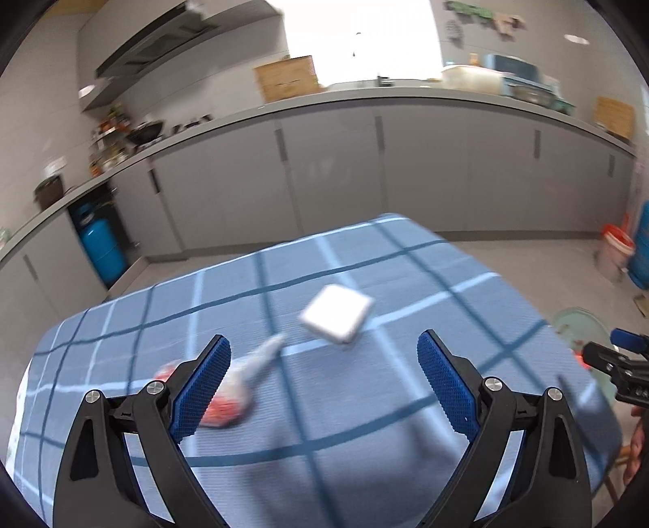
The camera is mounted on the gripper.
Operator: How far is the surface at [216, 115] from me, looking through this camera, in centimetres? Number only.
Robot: 140.8
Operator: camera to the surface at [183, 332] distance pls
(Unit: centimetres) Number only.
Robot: 28.1
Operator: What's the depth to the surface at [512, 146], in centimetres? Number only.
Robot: 81.8
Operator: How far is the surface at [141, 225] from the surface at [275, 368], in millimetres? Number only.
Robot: 1671
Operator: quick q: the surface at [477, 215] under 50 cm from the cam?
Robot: No.
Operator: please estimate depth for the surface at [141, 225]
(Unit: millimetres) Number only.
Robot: 1360
